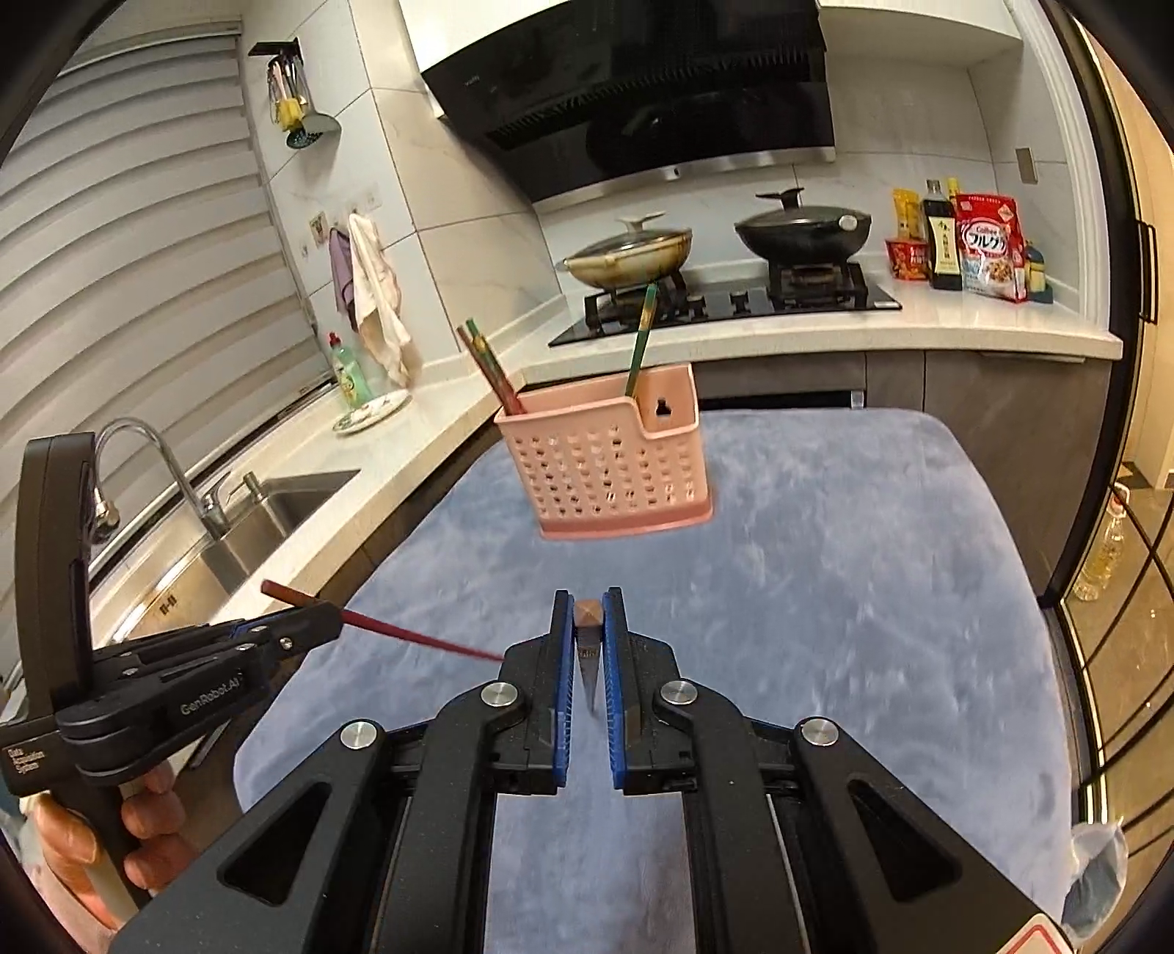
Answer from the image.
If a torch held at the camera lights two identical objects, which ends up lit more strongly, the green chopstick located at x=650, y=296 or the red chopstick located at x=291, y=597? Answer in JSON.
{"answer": "the red chopstick"}

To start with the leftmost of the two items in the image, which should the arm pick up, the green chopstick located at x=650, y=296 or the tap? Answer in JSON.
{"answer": "the tap"}

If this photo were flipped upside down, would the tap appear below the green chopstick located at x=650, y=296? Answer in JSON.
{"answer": "no"}

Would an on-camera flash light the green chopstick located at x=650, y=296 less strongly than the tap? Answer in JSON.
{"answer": "no"}

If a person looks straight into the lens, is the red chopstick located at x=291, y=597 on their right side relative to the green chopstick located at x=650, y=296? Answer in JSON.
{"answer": "yes"}

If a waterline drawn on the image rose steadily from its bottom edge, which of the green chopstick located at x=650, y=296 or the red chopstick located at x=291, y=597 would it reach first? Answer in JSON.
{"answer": "the red chopstick"}

